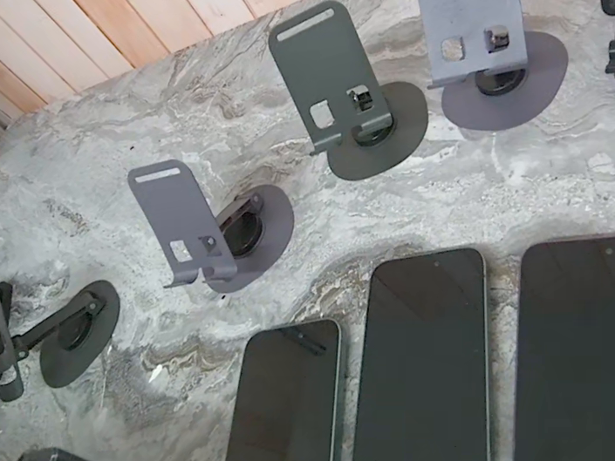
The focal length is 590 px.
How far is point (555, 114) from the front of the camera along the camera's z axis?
0.352 meters

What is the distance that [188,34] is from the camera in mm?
704

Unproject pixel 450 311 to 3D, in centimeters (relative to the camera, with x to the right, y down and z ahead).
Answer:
(7.8, 4.0, 31.8)

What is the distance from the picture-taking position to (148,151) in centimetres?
61.0

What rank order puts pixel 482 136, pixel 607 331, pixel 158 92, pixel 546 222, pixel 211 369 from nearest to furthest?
pixel 607 331
pixel 546 222
pixel 482 136
pixel 211 369
pixel 158 92

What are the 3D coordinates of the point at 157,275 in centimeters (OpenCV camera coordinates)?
(-12.1, 3.2, 49.3)

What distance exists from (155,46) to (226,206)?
33.7 centimetres

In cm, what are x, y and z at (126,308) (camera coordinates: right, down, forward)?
(-14.4, 5.7, 49.1)

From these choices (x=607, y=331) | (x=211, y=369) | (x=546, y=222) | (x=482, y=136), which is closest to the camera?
(x=607, y=331)

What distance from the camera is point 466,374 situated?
0.977 ft

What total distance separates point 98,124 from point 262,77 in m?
0.253

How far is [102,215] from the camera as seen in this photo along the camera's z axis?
0.591 m

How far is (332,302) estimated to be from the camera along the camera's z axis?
378 millimetres

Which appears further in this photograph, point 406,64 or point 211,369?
point 406,64

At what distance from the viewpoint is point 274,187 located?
46.8 centimetres

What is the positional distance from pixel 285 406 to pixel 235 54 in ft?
1.272

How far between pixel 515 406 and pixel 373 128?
0.597ft

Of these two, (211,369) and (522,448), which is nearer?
(522,448)

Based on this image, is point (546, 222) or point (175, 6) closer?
point (546, 222)

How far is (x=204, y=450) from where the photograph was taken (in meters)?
0.376

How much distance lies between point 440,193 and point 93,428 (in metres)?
0.289

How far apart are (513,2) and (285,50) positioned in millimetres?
144

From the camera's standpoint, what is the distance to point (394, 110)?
0.433 meters
